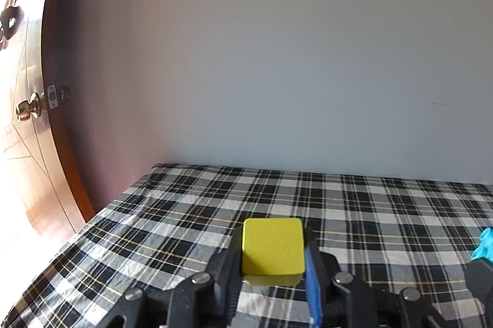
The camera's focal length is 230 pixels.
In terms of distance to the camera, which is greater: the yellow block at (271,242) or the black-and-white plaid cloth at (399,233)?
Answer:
black-and-white plaid cloth
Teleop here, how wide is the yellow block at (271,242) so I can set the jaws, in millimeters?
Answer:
28
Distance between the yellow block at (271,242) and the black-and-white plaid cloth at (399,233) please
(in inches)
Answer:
8.0
